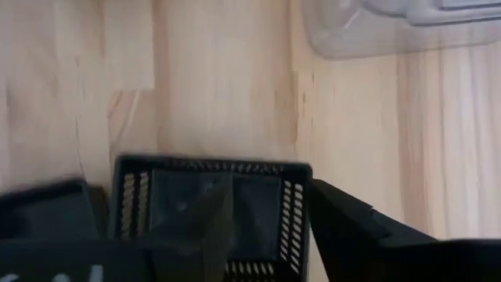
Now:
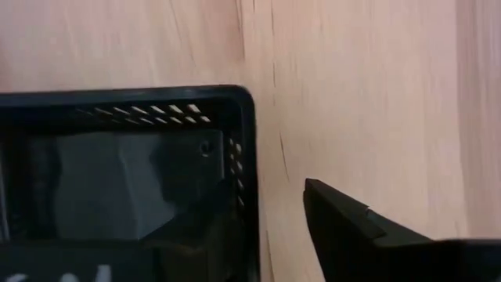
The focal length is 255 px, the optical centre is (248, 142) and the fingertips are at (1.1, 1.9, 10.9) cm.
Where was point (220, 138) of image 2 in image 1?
[279, 180]
